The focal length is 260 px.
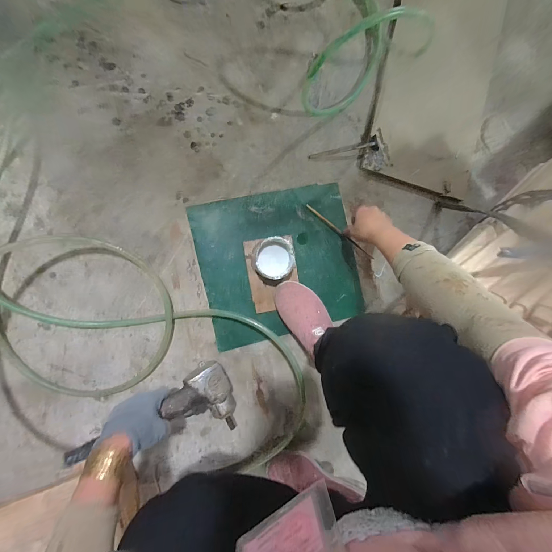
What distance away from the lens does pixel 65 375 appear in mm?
518

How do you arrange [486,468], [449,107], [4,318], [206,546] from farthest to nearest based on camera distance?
[449,107] > [4,318] > [206,546] > [486,468]

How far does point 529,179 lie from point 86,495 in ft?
2.872

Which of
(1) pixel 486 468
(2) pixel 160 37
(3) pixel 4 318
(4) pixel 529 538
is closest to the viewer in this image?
(4) pixel 529 538

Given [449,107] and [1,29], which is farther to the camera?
[449,107]

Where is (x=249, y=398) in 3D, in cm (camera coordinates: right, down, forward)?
(-5.9, 27.2, 58.6)

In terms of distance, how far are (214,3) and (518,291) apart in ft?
2.691

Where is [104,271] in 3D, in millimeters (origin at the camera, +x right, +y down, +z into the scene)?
(-347, -10, 532)

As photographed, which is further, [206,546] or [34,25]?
[34,25]

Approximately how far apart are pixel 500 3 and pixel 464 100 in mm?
281

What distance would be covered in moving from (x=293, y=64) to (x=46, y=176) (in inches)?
23.16

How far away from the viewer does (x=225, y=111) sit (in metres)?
0.574

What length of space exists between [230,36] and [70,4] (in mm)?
320

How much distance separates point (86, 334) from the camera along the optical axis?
0.526 meters

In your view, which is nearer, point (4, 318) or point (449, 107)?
point (4, 318)

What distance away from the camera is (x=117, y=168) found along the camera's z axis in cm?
54.0

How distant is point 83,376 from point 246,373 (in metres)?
0.325

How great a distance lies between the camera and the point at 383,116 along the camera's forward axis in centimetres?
62.8

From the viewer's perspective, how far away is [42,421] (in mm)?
511

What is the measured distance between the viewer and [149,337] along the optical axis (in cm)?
54.6

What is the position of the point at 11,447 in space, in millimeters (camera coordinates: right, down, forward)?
(-501, 325, 499)

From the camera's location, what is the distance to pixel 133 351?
0.537m

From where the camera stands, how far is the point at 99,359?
1.739ft
